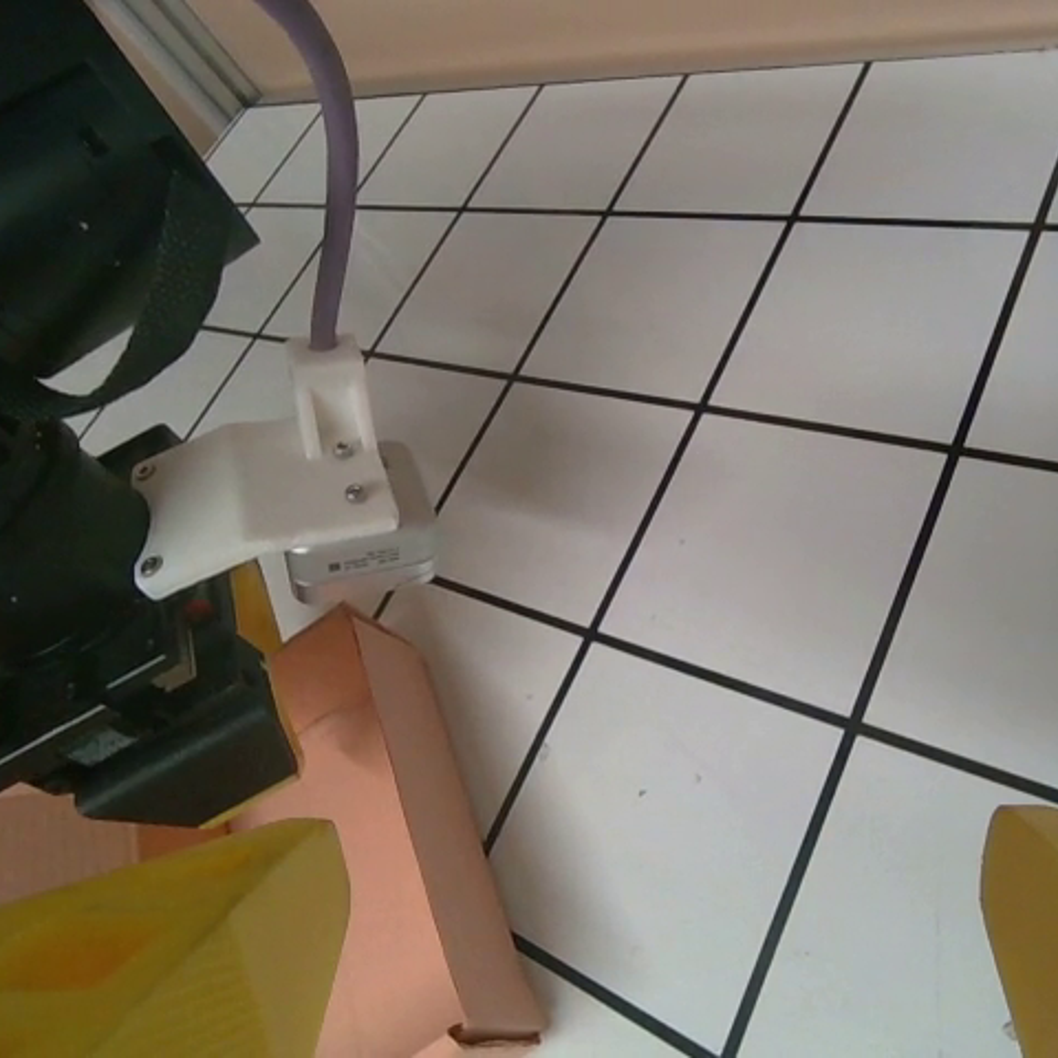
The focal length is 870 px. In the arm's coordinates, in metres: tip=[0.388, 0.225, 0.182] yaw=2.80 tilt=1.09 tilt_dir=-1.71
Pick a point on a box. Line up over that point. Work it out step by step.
Box: pixel (428, 986)
Where the gripper would land: (901, 1008)
Gap right in the picture ≈ -0.141 m
Gap up in the picture ≈ 0.012 m
Picture right, in the arm's axes = (cos(yaw), sin(yaw)) = (cos(2.80), sin(2.80)) = (-0.942, 0.335)
Picture up, in the arm's axes = (-sin(yaw), cos(yaw)) = (-0.335, -0.942)
Move = gap right · picture right + gap up · picture up = -0.141 · (-0.942, 0.335) + 0.012 · (-0.335, -0.942) = (0.129, -0.059) m
Goal = tip + move = (0.388, 0.225) + (0.129, -0.059) = (0.517, 0.166) m
Length of the move = √(0.129² + (-0.059)²) = 0.142 m
Lined up before moving (within 0.02 m)? 0.142 ≥ 0.02, so no
